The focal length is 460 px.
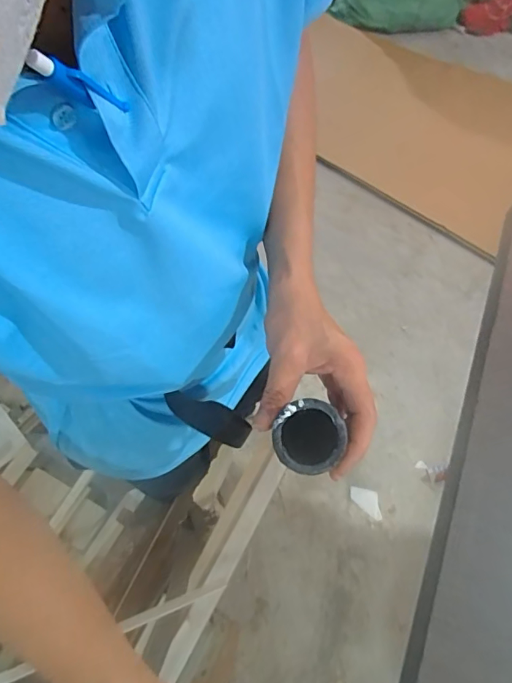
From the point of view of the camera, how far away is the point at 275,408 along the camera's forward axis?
1.196 feet

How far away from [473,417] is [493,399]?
3.4 centimetres

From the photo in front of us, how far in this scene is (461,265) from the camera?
70.64 inches

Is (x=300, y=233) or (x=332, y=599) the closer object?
(x=300, y=233)

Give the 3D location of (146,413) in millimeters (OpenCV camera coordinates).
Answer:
(-114, 75, 484)

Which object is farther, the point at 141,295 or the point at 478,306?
the point at 478,306

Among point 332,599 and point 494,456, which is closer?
point 494,456

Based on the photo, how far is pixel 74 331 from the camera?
298 mm

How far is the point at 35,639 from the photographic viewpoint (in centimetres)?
35.4

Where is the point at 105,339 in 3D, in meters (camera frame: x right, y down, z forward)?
(-0.104, -0.001, 0.319)

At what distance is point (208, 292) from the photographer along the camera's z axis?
36.3 cm

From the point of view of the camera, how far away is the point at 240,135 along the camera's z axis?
324mm

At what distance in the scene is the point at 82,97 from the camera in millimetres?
209

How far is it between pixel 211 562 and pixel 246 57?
0.90m

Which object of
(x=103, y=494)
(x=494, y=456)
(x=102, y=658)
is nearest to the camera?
(x=102, y=658)

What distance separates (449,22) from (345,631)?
2604 mm

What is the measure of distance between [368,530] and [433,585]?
0.99 meters

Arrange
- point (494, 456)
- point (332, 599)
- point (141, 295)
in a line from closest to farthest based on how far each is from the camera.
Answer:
1. point (141, 295)
2. point (494, 456)
3. point (332, 599)

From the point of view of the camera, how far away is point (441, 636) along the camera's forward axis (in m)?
0.38

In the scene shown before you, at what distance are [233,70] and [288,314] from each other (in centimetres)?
18.1

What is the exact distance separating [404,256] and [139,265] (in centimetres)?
159.8

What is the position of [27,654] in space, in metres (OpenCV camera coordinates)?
(-0.172, 0.236, 0.350)

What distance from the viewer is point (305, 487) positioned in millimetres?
1385
